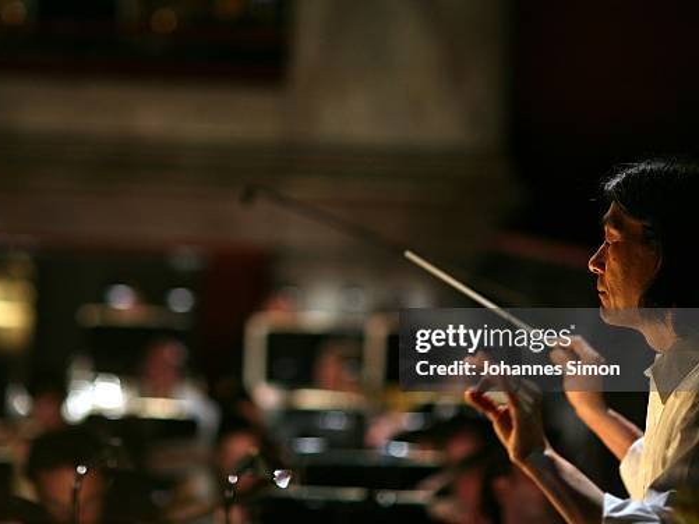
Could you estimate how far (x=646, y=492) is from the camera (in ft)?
10.6

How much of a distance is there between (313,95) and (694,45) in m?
2.92

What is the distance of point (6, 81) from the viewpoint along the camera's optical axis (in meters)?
12.1

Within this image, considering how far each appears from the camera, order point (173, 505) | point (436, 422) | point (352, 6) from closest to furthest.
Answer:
point (173, 505)
point (436, 422)
point (352, 6)

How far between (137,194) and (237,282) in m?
1.94

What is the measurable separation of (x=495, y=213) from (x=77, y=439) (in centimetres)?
646

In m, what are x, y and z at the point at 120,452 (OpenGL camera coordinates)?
(-0.81, -0.67, -5.45)

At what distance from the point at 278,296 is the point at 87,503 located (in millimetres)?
8477

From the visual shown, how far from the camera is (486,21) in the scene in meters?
12.0

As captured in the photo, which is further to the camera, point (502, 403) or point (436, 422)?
point (436, 422)

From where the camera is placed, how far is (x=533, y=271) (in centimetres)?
900

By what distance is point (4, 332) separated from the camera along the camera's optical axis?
14.2 m

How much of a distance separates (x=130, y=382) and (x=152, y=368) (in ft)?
6.49

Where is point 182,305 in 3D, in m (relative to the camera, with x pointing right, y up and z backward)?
(-1.53, -0.40, -14.09)

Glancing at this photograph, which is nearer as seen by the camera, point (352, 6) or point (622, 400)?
point (622, 400)

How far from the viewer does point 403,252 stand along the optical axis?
13.5 feet

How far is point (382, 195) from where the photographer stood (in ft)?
38.8

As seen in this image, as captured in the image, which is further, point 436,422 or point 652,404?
point 436,422

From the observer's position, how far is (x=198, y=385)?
505 inches

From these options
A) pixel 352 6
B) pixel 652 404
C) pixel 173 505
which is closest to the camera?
pixel 652 404

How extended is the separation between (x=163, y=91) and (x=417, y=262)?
8.30 meters

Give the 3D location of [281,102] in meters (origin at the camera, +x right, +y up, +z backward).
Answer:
(-0.53, 1.25, -12.09)

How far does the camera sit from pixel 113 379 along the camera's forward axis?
12.8 metres
